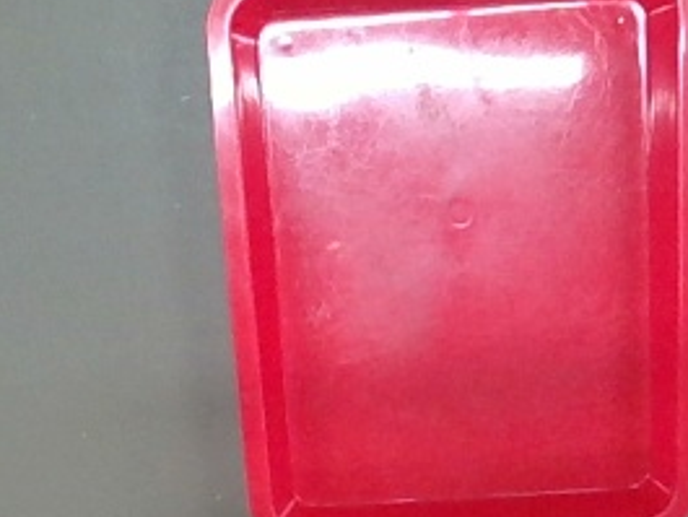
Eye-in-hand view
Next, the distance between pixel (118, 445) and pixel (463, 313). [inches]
8.8 in
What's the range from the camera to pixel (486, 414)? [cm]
59.5 cm
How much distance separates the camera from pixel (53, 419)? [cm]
61.3 cm
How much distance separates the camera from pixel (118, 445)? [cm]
61.1 cm
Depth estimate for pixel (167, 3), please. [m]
0.591 m
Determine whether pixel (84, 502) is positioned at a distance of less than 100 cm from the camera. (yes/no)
yes
